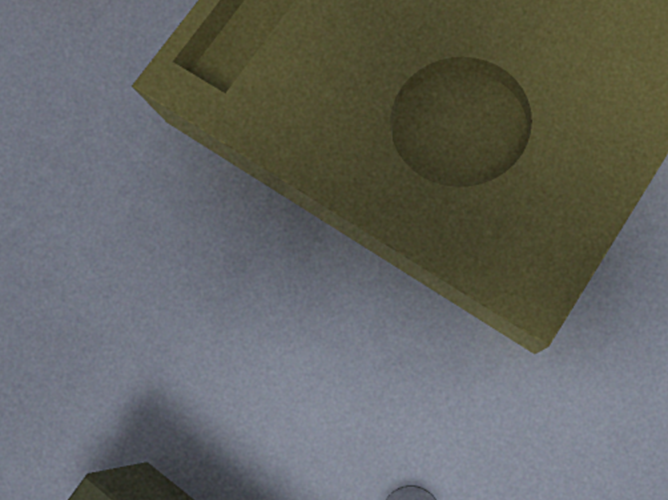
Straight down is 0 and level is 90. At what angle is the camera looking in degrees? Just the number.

18

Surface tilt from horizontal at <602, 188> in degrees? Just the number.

0

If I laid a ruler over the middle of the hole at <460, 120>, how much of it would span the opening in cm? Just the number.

4.2

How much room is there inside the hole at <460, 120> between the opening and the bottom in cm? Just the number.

0.8

